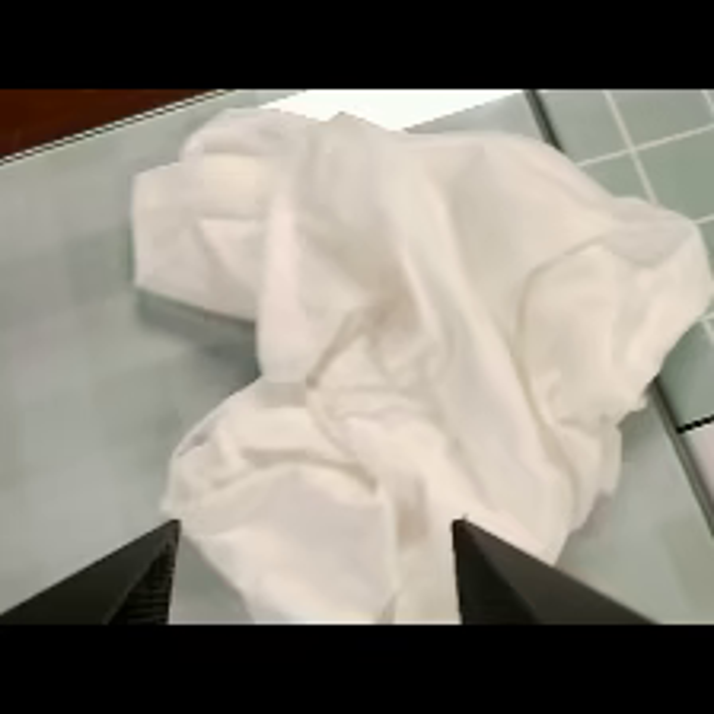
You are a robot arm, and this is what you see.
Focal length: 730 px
Depth of point (632,537) from the viewer in cm? Tell me briefly.
Approximately 33.8 cm.
Tell me how far into the scene point (702,482) sits, measured from the camera. Measure in cm. Tell me briefly.
Its depth is about 34.2 cm.
From where this photo was taken, how far away is point (655,180) in cm? Tell me briefly.
It's roughly 38.1 cm from the lens.
Q: distance between point (677,444) and point (655,180) in cm? Tell me briefly.
About 13.9 cm apart.
Tell me how far into the scene point (677,444) sits, measured from the camera. Measure in cm. Tell me briefly.
Point (677,444) sits about 34.7 cm away.
